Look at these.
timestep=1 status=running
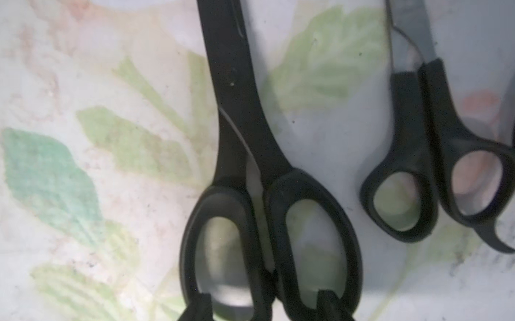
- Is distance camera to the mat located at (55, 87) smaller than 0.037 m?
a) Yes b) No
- b
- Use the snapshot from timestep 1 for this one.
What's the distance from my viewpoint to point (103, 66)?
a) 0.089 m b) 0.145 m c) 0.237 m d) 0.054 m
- a
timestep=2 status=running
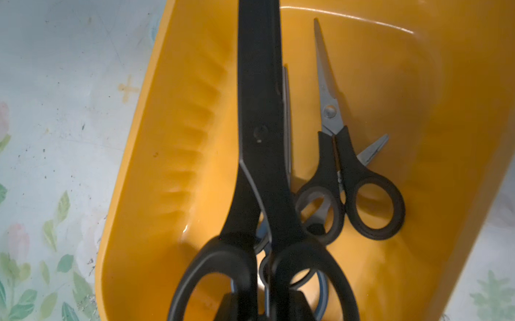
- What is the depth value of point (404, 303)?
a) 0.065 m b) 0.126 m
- b
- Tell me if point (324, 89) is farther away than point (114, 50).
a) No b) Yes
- a
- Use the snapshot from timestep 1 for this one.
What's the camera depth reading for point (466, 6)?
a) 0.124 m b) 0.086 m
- b
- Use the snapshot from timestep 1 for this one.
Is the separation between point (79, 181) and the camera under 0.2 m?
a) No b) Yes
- b
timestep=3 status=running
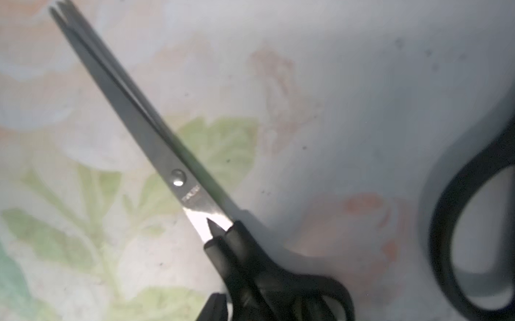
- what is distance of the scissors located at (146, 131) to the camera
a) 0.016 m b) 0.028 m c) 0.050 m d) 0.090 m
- d
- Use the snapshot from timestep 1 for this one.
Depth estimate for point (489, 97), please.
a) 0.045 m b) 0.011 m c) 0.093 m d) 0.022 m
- c
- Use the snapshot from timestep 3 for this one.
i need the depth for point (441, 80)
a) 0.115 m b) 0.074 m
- b
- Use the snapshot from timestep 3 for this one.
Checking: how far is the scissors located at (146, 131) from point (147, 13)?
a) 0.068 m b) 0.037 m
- b
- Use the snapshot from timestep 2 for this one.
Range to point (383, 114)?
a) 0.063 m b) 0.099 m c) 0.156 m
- c
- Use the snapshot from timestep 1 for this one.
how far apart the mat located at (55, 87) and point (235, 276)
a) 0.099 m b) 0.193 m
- a
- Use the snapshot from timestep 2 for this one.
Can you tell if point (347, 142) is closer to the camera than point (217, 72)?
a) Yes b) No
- a
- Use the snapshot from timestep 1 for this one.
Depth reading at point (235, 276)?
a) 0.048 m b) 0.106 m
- b
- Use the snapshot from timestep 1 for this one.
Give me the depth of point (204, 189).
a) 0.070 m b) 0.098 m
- b
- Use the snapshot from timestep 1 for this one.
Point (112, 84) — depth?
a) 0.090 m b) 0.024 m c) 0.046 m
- a
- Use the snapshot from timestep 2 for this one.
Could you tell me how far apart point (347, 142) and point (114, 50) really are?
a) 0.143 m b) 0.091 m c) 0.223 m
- c
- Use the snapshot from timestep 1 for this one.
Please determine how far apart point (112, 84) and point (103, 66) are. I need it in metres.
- 0.007 m
